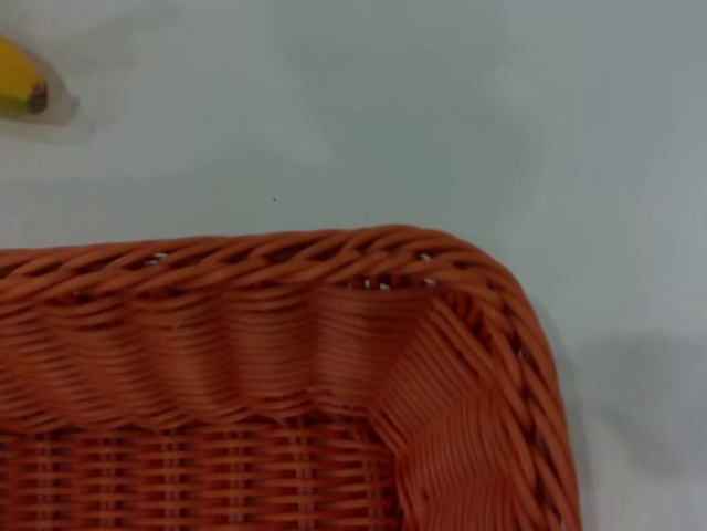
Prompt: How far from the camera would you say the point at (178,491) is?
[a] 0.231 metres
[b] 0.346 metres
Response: [a] 0.231 metres

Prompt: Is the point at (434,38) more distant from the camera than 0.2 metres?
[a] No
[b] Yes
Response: [b] Yes

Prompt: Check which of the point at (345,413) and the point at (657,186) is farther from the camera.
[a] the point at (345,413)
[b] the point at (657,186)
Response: [b] the point at (657,186)

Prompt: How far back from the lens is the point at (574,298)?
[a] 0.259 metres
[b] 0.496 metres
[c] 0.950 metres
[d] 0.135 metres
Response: [a] 0.259 metres

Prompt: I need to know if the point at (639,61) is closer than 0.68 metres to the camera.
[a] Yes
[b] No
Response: [a] Yes

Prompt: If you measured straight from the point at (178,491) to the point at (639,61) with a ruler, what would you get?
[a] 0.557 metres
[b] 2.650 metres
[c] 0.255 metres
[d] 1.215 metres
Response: [c] 0.255 metres

